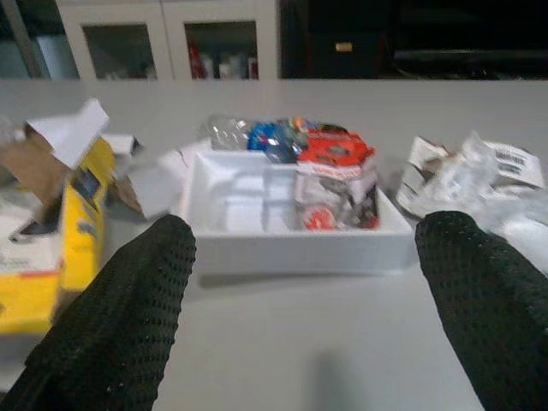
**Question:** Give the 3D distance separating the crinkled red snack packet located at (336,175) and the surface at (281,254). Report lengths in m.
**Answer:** The surface at (281,254) lies at a distance from the crinkled red snack packet located at (336,175) of about 0.097 m.

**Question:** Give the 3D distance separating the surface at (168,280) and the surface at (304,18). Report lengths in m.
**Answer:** The surface at (304,18) lies at a distance from the surface at (168,280) of about 1.131 m.

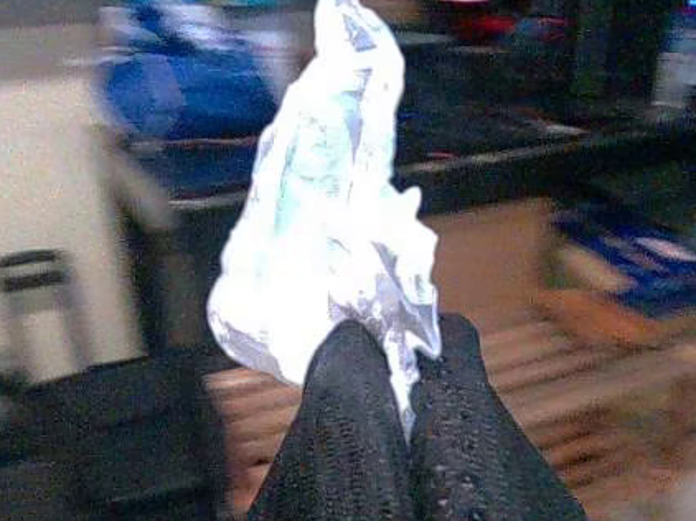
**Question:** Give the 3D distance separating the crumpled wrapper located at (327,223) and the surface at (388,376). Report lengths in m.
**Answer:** The surface at (388,376) lies at a distance from the crumpled wrapper located at (327,223) of about 0.047 m.

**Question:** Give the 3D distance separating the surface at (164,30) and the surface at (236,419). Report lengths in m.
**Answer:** The surface at (236,419) lies at a distance from the surface at (164,30) of about 0.662 m.

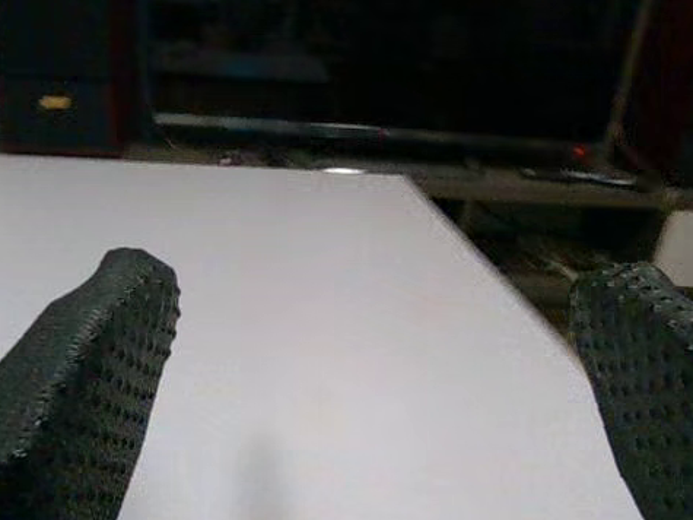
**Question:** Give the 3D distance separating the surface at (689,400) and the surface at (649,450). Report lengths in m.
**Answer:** The surface at (649,450) lies at a distance from the surface at (689,400) of about 0.013 m.

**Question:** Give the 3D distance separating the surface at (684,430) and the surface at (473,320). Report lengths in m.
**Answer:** The surface at (473,320) lies at a distance from the surface at (684,430) of about 0.391 m.

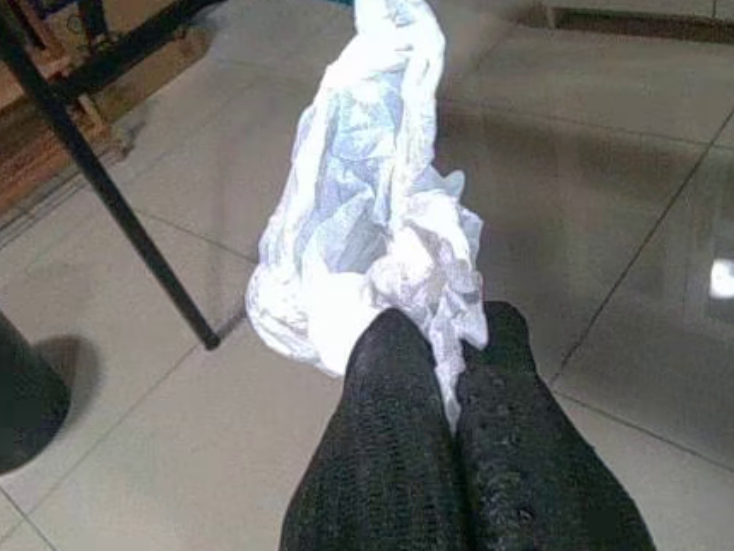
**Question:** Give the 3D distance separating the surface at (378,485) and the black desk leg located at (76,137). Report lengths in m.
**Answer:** The black desk leg located at (76,137) lies at a distance from the surface at (378,485) of about 0.887 m.

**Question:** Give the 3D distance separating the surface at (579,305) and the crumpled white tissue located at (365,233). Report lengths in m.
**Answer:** The crumpled white tissue located at (365,233) lies at a distance from the surface at (579,305) of about 0.940 m.

